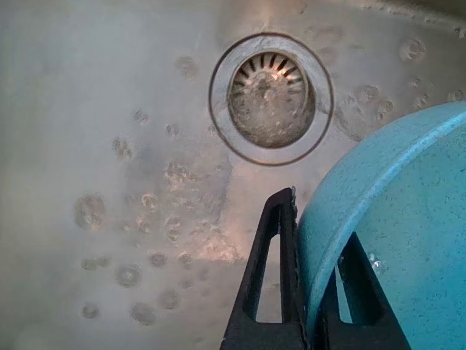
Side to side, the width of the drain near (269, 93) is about 11 centimetres.
